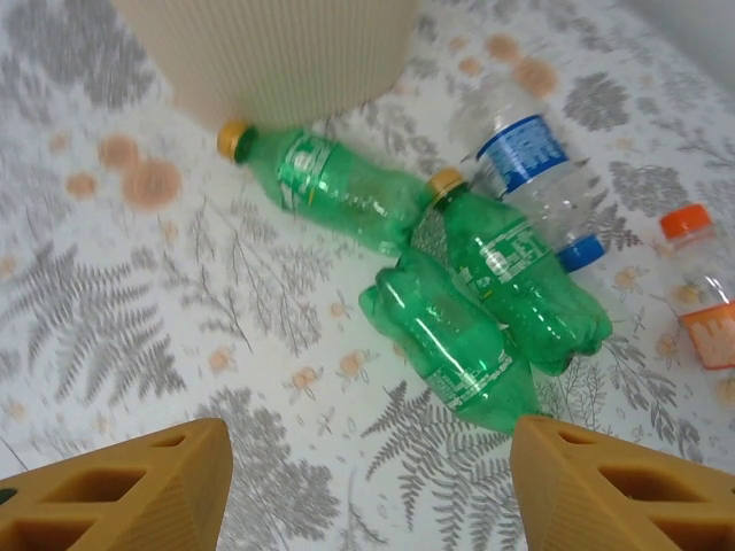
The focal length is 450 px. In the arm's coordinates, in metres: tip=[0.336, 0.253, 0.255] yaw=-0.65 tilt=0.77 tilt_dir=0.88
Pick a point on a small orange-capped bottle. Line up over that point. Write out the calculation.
Small orange-capped bottle: pixel (701, 288)
Where the gripper would land: (360, 427)
Offset right in the image ≈ 0.268 m
Offset up in the image ≈ 0.099 m
Image right, in the arm's axes = (cos(yaw), sin(yaw)) = (cos(-0.65), sin(-0.65)) = (0.796, -0.605)
Image up, in the arm's axes = (-sin(yaw), cos(yaw)) = (0.605, 0.796)
Move = offset right × image right + offset up × image up = 0.268 × (0.796, -0.605) + 0.099 × (0.605, 0.796) = (0.273, -0.083) m
New position = tip + move = (0.336, 0.253) + (0.273, -0.083) = (0.609, 0.170) m
Distance to move = √(0.273² + (-0.083)²) = 0.285 m
Lined up before moving (within 0.02 m)? 0.285 ≥ 0.02, so no
